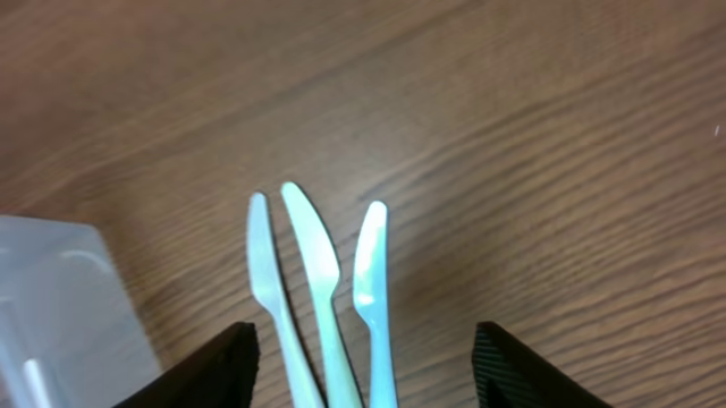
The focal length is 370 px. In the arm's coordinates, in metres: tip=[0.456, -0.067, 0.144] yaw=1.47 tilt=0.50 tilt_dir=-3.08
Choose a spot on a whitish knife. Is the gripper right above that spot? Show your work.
Whitish knife: at (369, 265)
Going straight down, the gripper lands at: (379, 272)
Offset right in the image ~ -0.007 m
Offset up in the image ~ 0.004 m
Image right, in the arm's axes = (cos(yaw), sin(yaw)) = (cos(1.47), sin(1.47)) = (0.101, 0.995)
Image up, in the arm's axes = (-sin(yaw), cos(yaw)) = (-0.995, 0.101)
Move = offset right * image right + offset up * image up = -0.007 * (0.101, 0.995) + 0.004 * (-0.995, 0.101) = (-0.005, -0.007) m
New position = tip + move = (0.456, -0.067) + (-0.005, -0.007) = (0.451, -0.074) m
Length of the move = sqrt((-0.005)**2 + (-0.007)**2) = 0.009 m
Lined up (within 0.02 m)? 0.009 < 0.02, so yes
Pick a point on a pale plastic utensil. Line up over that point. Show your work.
Pale plastic utensil: at (266, 282)
Going straight down, the gripper lands at: (379, 272)
Offset right in the image ~ -0.077 m
Offset up in the image ~ -0.009 m
Image right, in the arm's axes = (cos(yaw), sin(yaw)) = (cos(1.47), sin(1.47)) = (0.101, 0.995)
Image up, in the arm's axes = (-sin(yaw), cos(yaw)) = (-0.995, 0.101)
Move = offset right * image right + offset up * image up = -0.077 * (0.101, 0.995) + (-0.009) * (-0.995, 0.101) = (0.001, -0.078) m
New position = tip + move = (0.456, -0.067) + (0.001, -0.078) = (0.457, -0.145) m
Length of the move = sqrt(0.001**2 + (-0.078)**2) = 0.078 m
Lined up to begin with (within 0.02 m)? 0.078 >= 0.02, so no
